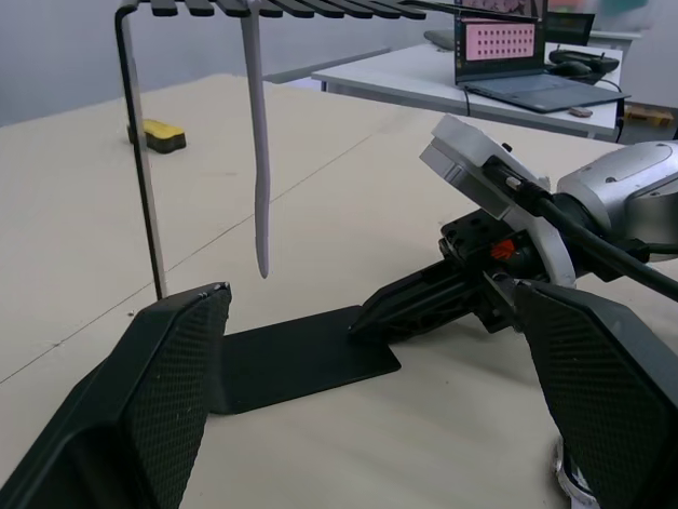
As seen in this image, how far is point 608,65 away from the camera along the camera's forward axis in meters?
1.03

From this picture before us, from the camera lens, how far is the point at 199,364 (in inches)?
3.27

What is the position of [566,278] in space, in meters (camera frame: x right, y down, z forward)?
(0.111, 0.012, 0.206)

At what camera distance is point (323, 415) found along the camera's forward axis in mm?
216

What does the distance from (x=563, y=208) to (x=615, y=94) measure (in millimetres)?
902

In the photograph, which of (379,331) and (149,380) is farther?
(379,331)

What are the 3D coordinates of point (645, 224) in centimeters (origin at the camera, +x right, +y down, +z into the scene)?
(15.6, -1.5, 21.2)

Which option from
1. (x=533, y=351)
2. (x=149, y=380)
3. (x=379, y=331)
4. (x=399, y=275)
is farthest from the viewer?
(x=399, y=275)

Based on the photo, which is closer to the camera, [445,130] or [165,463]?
[165,463]

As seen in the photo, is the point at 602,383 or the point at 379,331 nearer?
the point at 602,383

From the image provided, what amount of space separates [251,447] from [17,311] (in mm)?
190

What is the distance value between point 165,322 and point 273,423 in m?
0.16

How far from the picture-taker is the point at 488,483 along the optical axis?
18.8 centimetres

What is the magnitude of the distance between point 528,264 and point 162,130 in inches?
18.46

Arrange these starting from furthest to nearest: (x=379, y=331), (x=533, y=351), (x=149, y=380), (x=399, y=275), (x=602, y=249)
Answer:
1. (x=399, y=275)
2. (x=379, y=331)
3. (x=602, y=249)
4. (x=533, y=351)
5. (x=149, y=380)

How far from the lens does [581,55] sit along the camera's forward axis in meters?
1.08

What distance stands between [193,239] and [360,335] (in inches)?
7.07

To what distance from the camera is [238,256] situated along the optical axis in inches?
13.23

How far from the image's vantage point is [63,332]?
0.26 meters

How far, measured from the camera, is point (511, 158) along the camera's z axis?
19.6 cm

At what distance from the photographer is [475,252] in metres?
0.22

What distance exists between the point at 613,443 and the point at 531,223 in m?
0.15

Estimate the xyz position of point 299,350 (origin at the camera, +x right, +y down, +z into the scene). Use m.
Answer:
(-0.023, 0.056, 0.247)
